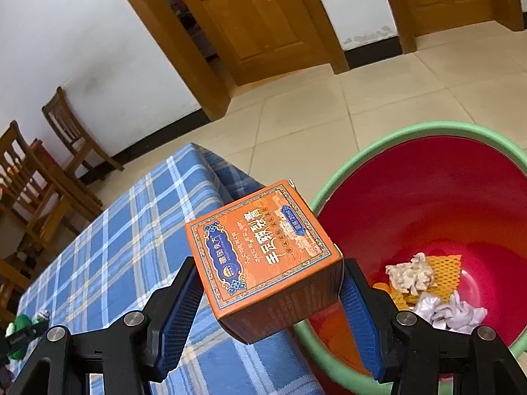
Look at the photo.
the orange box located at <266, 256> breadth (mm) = 47
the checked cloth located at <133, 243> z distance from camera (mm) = 329
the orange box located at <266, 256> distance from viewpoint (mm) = 97
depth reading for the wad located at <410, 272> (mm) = 369
